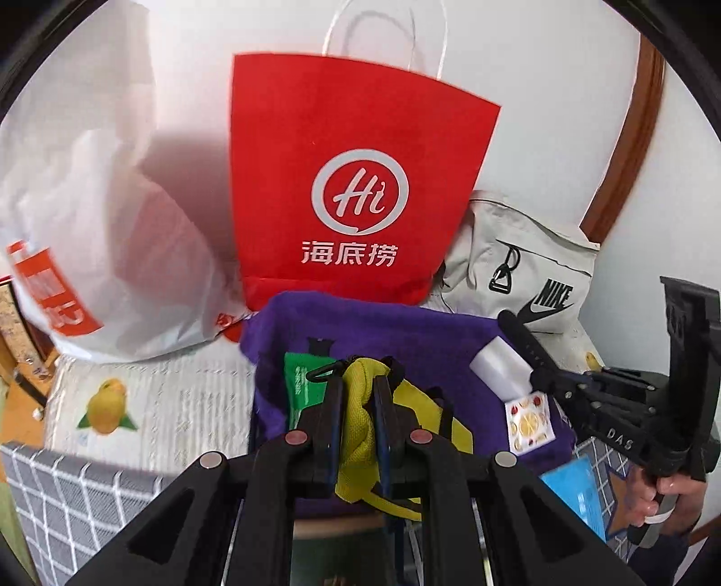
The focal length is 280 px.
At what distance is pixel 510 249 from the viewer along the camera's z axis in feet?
1.032

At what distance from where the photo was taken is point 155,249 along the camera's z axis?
0.564ft

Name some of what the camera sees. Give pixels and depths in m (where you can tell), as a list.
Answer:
- upright red paper bag (351, 180): 0.214 m
- small patterned packet (527, 419): 0.248 m
- crinkled white plastic bag (89, 217)

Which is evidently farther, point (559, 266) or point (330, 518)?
point (559, 266)

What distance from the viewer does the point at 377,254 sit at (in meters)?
0.279

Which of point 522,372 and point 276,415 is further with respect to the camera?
point 522,372

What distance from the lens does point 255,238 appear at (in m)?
0.244

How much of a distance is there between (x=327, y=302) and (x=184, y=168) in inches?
9.83

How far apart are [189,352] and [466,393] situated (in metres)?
0.314

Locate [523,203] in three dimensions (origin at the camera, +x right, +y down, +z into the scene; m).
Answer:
(0.224, -0.145, 0.298)

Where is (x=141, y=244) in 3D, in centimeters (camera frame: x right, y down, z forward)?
(-15.8, -5.0, 15.4)

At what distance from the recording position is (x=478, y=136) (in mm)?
195

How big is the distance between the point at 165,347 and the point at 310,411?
21.5 cm

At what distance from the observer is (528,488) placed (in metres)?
0.052

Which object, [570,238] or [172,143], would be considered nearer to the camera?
[172,143]

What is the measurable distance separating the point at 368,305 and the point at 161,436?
0.260 metres

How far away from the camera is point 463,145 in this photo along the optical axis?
0.658ft

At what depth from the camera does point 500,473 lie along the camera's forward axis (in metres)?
0.059
